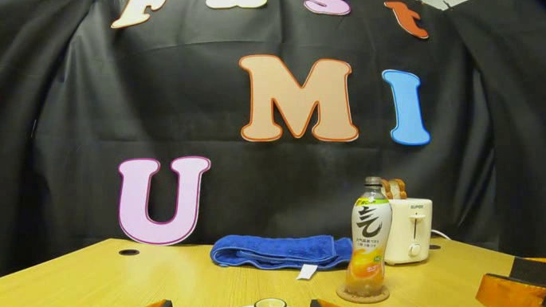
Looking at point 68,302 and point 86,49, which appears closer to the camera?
point 68,302

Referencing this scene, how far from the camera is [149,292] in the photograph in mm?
311

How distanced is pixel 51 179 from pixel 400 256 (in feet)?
3.36

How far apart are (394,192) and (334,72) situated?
0.54 meters

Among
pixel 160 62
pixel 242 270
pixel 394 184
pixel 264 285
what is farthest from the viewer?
pixel 160 62

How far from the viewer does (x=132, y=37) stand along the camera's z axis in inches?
33.73

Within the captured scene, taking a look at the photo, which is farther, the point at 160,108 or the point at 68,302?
the point at 160,108

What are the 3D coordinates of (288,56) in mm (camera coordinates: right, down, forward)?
(67, -415, 893)

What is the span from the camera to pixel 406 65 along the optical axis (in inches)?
37.20

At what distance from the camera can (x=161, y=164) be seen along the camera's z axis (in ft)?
2.52

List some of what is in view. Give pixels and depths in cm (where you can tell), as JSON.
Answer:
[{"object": "wooden table", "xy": [51, 301], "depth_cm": 19.1}, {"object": "folded blue towel", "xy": [280, 251], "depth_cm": 54.5}, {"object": "water bottle", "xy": [370, 238]}, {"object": "round cork coaster", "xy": [382, 295], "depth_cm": 31.2}]

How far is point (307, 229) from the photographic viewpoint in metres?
0.76

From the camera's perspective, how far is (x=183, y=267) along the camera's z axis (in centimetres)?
46.9

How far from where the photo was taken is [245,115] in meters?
0.82

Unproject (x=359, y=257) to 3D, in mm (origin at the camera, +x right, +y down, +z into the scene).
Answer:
(130, 164, 328)

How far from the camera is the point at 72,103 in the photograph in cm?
71.6

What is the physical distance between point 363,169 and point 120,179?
0.81m

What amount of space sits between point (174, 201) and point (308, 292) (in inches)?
21.61
